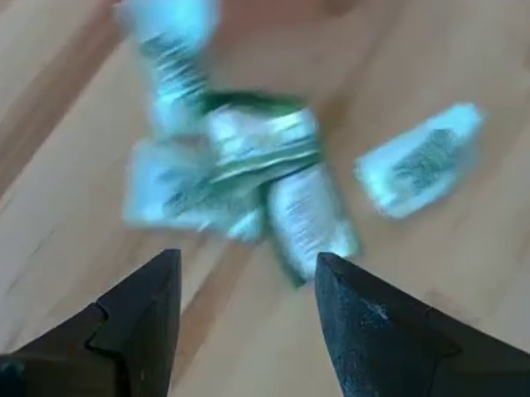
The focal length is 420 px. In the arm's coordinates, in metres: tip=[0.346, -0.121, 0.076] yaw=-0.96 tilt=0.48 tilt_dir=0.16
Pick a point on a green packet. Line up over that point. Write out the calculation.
Green packet: at (174, 201)
Going straight down, the gripper lands at: (201, 258)
Error right in the image ≈ -0.013 m
Error up in the image ≈ 0.024 m
Image right, in the arm's axes = (cos(yaw), sin(yaw)) = (cos(-0.96), sin(-0.96)) = (0.574, -0.819)
Image up, in the arm's axes = (-sin(yaw), cos(yaw)) = (0.819, 0.574)
Move = error right * image right + error up * image up = -0.013 * (0.574, -0.819) + 0.024 * (0.819, 0.574) = (0.012, 0.024) m
New position = tip + move = (0.346, -0.121) + (0.012, 0.024) = (0.358, -0.097) m
Distance to move = sqrt(0.012^2 + 0.024^2) = 0.027 m
Lined up before the move (within 0.02 m)? 0.027 >= 0.02, so no
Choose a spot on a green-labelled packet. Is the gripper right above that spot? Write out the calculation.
Green-labelled packet: at (167, 18)
Going straight down, the gripper lands at: (201, 258)
Error right in the image ≈ -0.017 m
Error up in the image ≈ 0.097 m
Image right, in the arm's axes = (cos(yaw), sin(yaw)) = (cos(-0.96), sin(-0.96)) = (0.574, -0.819)
Image up, in the arm's axes = (-sin(yaw), cos(yaw)) = (0.819, 0.574)
Move = error right * image right + error up * image up = -0.017 * (0.574, -0.819) + 0.097 * (0.819, 0.574) = (0.070, 0.070) m
New position = tip + move = (0.346, -0.121) + (0.070, 0.070) = (0.416, -0.051) m
Distance to move = sqrt(0.070^2 + 0.070^2) = 0.099 m
Lined up (within 0.02 m)? 0.099 >= 0.02, so no
